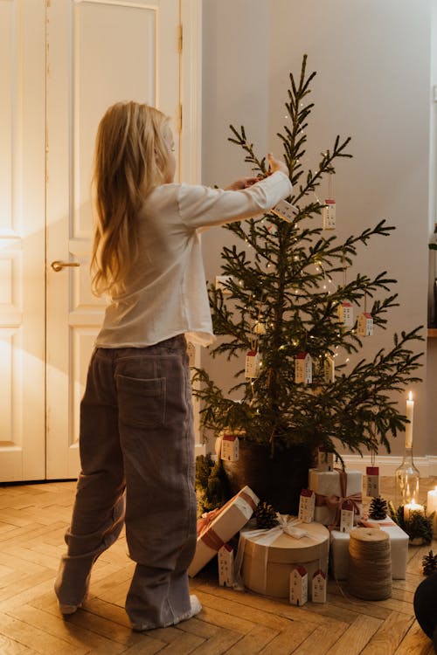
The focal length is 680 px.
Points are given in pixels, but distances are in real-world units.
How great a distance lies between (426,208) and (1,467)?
8.33 feet

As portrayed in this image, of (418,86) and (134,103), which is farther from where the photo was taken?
(418,86)

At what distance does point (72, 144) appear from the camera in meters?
3.36

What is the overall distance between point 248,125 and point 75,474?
2003mm

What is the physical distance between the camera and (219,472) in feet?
8.18

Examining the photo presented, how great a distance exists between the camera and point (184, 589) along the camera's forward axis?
76.4 inches

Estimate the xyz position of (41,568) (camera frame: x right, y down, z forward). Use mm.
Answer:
(-606, 827, 2318)

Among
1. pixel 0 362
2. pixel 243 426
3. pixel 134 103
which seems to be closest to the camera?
pixel 134 103

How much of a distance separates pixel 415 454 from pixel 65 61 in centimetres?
270

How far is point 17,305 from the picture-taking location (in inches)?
130

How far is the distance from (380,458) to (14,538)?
1971mm

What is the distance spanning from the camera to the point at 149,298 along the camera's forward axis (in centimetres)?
183

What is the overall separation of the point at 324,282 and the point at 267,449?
1.48 m

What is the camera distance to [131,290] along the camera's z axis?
6.13 feet

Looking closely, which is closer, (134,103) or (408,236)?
(134,103)

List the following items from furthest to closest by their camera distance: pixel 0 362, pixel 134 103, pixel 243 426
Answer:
pixel 0 362 → pixel 243 426 → pixel 134 103

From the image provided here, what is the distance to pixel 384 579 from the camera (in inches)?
83.5

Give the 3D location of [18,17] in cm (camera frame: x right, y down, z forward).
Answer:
(-96, -150, 327)

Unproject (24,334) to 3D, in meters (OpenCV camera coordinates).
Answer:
(-0.95, 0.04, 3.32)

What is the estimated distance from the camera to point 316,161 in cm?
355

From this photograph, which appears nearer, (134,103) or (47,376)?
(134,103)

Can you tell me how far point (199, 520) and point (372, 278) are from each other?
5.71ft

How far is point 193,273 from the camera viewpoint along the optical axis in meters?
1.89
